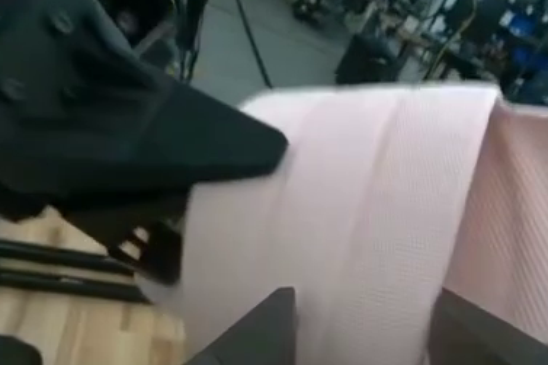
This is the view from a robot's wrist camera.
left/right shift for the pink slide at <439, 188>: 0.014m to the right
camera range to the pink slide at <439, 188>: 0.098m
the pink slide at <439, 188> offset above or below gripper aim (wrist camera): 0.028m up
